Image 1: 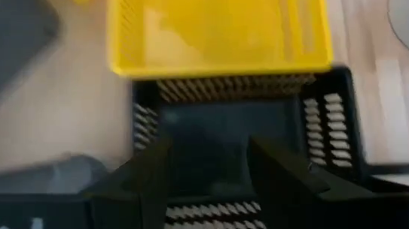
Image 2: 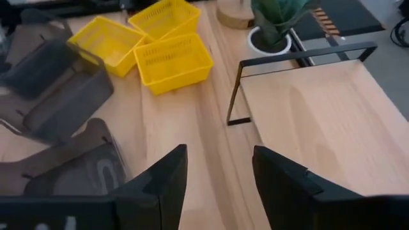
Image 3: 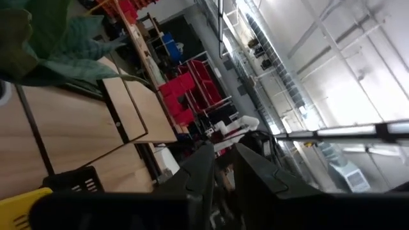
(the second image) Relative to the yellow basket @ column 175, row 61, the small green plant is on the right in the image.
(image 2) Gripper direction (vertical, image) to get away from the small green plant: down.
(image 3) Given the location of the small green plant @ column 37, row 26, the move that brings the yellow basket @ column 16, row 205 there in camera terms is 54mm right, 193mm up and 36mm back.
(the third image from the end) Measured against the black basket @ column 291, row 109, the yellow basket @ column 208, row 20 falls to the left in the image.
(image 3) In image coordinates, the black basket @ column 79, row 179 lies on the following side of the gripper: left.
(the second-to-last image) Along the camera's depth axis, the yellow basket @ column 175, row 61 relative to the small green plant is farther.
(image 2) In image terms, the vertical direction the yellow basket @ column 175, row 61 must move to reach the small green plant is up.
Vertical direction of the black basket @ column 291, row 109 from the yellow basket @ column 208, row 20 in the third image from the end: down
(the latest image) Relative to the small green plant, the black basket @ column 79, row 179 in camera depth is farther.
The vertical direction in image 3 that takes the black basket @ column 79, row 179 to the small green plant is up.
